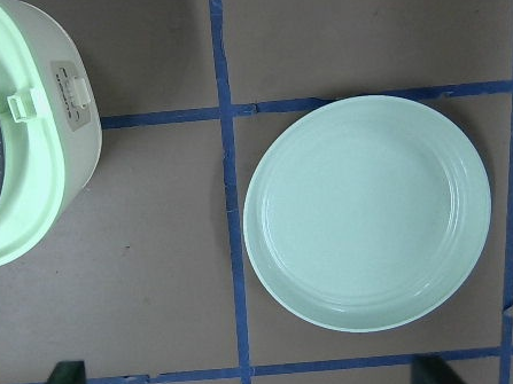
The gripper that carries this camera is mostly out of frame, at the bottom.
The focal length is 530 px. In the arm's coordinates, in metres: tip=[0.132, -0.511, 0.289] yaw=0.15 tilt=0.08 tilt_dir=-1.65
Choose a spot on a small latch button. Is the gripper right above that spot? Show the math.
Small latch button: at (22, 103)
Going straight down, the gripper lands at: (226, 187)
Error right in the image ≈ -0.101 m
Error up in the image ≈ 0.078 m
Image right, in the arm's axes = (cos(yaw), sin(yaw)) = (cos(0.15), sin(0.15)) = (0.989, 0.149)
Image up, in the arm's axes = (-sin(yaw), cos(yaw)) = (-0.149, 0.989)
Move = error right × image right + error up × image up = -0.101 × (0.989, 0.149) + 0.078 × (-0.149, 0.989) = (-0.112, 0.062) m
New position = tip + move = (0.132, -0.511) + (-0.112, 0.062) = (0.020, -0.449) m
Length of the move = √((-0.112)² + 0.062²) = 0.128 m
Lined up (within 0.02 m)? 0.128 ≥ 0.02, so no
